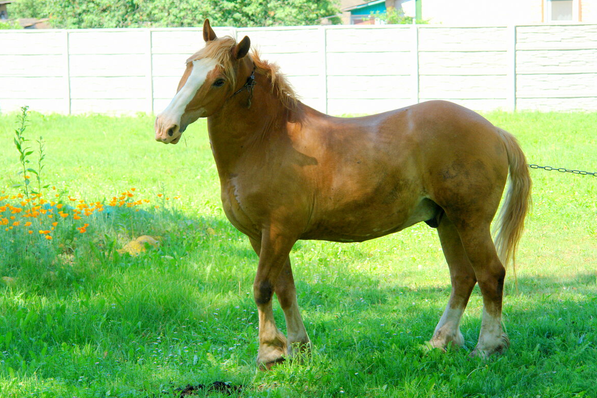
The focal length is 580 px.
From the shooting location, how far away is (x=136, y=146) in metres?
11.9

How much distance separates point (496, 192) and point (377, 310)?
1.64 meters

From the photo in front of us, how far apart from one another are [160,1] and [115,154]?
48.0ft

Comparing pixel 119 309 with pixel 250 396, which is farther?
pixel 119 309

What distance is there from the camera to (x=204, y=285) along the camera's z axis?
526cm

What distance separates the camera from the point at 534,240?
6826 mm

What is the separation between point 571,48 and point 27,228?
12667 mm

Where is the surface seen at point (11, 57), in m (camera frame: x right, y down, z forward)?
(-7.42, -3.67, 15.04)

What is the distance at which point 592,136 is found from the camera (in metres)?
11.4

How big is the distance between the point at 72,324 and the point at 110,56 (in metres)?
12.0

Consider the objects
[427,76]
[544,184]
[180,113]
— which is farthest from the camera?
[427,76]

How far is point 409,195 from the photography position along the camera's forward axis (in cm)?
364

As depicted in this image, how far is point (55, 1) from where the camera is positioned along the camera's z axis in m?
25.9

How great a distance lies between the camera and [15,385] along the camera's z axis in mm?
3366

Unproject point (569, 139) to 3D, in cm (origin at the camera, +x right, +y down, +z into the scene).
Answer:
(523, -115, 1126)

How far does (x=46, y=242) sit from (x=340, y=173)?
333 centimetres

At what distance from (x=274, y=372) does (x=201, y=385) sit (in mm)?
459

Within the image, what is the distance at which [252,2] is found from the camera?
24.0m

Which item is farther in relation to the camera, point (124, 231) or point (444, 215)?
point (124, 231)

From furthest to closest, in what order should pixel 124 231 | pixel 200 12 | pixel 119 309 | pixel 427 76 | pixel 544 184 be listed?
pixel 200 12
pixel 427 76
pixel 544 184
pixel 124 231
pixel 119 309

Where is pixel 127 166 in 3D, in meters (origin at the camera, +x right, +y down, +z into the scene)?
(-3.05, -0.57, 10.37)

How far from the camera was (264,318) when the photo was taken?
3.75 m
